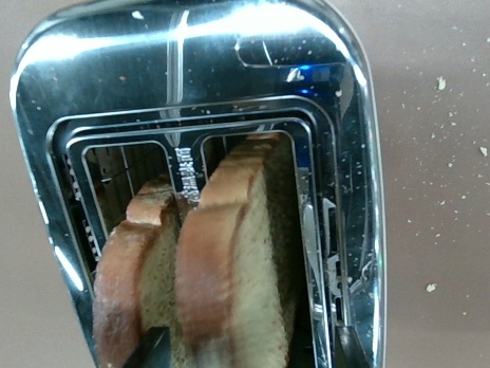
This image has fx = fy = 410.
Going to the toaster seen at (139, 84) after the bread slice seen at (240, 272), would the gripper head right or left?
left

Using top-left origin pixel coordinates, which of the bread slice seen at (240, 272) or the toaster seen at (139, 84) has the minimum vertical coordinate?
the toaster

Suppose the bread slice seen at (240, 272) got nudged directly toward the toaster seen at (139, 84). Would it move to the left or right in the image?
left

